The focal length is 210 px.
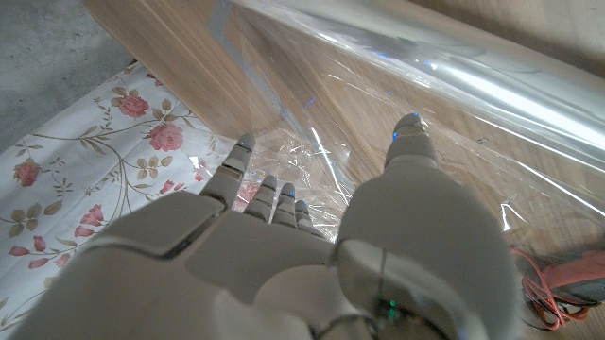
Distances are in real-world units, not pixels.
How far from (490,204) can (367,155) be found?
0.535 feet

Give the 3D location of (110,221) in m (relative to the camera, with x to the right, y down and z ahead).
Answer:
(-0.377, 0.078, 0.404)

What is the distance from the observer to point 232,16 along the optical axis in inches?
9.83

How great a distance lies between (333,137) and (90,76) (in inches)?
24.21

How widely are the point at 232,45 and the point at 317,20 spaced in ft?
0.455

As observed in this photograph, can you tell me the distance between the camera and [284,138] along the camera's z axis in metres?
0.370

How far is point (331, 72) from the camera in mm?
241

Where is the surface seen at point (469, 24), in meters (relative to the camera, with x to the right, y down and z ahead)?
(0.123, -0.107, 0.159)

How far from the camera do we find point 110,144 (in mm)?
412

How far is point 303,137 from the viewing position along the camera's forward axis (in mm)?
350

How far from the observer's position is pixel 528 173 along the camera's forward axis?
0.218 m

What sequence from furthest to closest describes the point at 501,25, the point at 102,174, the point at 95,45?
1. the point at 95,45
2. the point at 102,174
3. the point at 501,25

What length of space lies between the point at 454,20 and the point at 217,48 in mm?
282

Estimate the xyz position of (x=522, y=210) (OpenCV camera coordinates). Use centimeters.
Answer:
(26.0, 3.6, 25.3)

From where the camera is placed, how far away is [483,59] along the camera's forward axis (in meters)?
0.156

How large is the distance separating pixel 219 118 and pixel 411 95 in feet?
1.198

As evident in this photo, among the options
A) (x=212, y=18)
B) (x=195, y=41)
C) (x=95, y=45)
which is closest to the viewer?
(x=212, y=18)

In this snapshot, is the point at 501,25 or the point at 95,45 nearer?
the point at 501,25

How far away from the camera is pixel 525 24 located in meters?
0.146

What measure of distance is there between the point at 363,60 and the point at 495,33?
0.331 feet

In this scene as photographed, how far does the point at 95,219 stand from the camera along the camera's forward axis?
390mm

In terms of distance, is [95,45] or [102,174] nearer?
[102,174]
